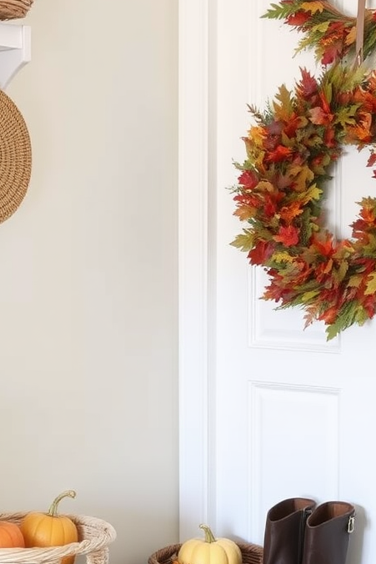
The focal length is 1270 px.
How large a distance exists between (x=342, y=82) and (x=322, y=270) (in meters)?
0.39

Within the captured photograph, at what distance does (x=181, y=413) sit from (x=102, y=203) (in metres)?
0.54

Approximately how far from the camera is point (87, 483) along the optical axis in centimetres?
271

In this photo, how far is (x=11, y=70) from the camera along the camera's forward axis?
7.54 ft

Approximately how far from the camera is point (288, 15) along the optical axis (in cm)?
274

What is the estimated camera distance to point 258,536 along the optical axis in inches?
113

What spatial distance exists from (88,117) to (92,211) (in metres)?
0.20

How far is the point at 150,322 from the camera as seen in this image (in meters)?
2.86

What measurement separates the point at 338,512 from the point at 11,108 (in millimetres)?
1063

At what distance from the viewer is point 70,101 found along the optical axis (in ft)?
8.67

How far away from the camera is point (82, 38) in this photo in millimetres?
2668

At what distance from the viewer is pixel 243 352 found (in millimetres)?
2875

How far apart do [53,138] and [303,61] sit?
1.90 ft

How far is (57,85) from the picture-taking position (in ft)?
8.56

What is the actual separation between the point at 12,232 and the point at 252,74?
0.70 m

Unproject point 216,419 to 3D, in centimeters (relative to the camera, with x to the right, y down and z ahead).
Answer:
(7, 32, 293)

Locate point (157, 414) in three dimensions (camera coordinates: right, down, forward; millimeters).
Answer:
(-71, 302, 2887)

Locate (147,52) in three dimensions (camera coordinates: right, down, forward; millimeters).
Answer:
(-91, -507, 2837)
